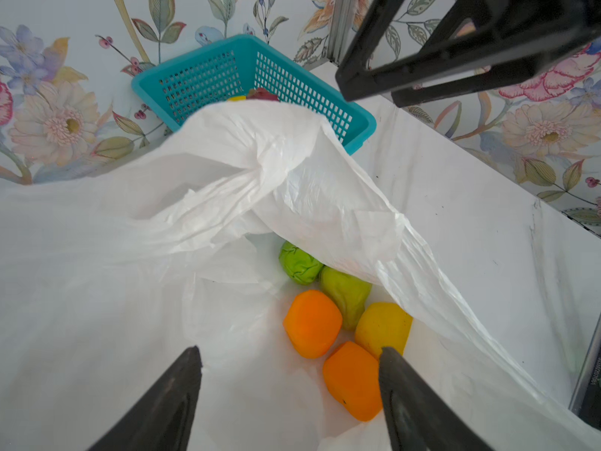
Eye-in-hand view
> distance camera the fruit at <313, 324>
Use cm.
Estimated at 30.9 centimetres.
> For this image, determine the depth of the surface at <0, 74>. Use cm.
Somewhere near 31.2 centimetres.
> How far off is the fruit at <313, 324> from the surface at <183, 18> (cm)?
My estimate is 51.6 centimetres.
